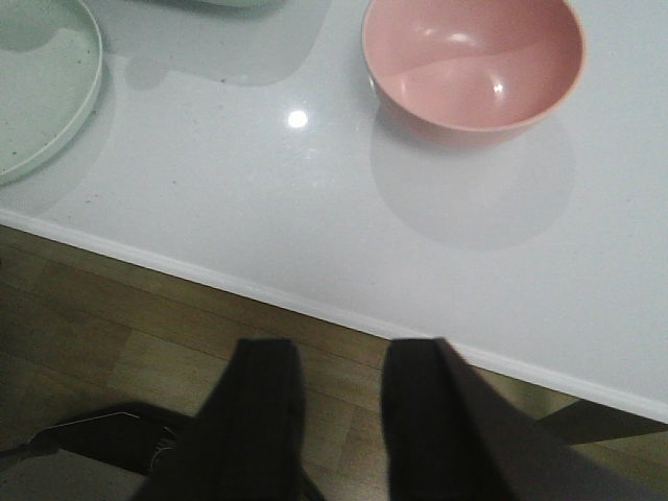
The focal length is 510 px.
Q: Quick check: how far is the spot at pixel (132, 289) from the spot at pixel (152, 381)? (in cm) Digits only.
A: 21.1
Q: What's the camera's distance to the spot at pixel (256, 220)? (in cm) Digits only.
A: 33.9
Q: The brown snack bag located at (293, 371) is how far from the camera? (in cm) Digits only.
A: Brown snack bag not visible
